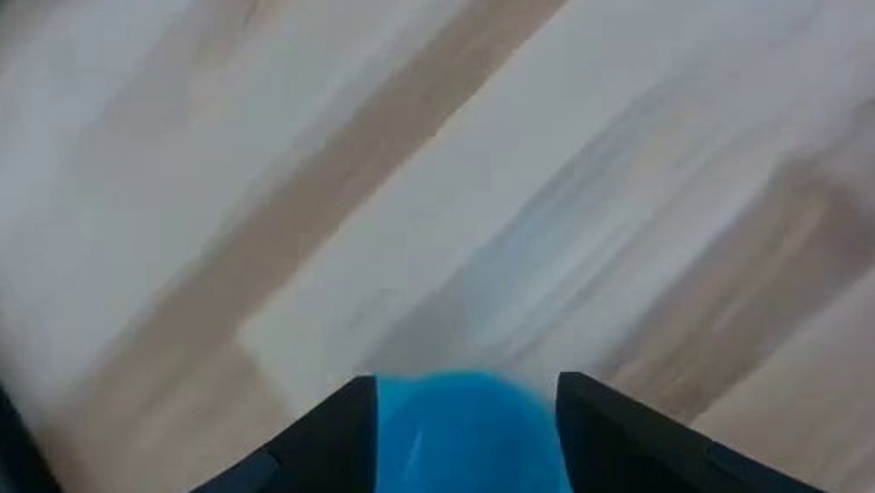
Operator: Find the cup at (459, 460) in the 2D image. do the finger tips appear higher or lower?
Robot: higher
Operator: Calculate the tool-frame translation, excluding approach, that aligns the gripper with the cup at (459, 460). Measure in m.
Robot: right by 0.008 m, down by 0.083 m
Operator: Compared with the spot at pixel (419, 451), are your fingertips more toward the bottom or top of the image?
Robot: top
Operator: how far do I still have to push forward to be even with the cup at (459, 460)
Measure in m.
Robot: 0.094 m
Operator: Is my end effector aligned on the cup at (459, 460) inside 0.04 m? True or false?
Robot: false
